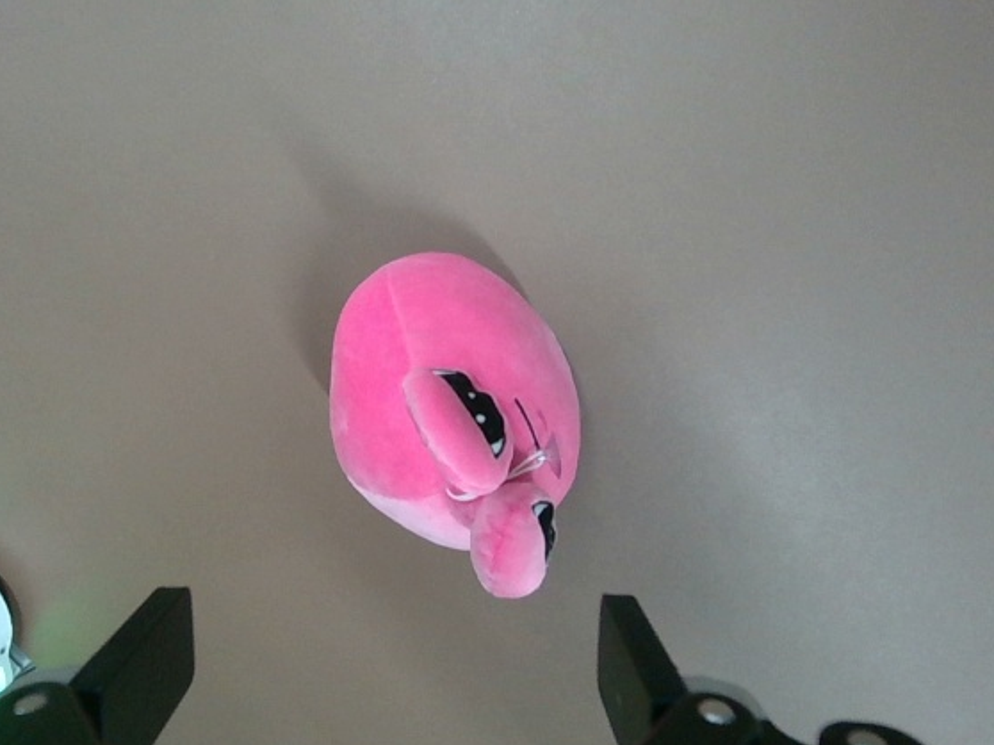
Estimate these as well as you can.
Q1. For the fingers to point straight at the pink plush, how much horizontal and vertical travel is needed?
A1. Right: 1.8 centimeters, up: 3.1 centimeters.

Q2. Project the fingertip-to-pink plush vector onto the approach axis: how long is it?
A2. 14.7 centimeters.

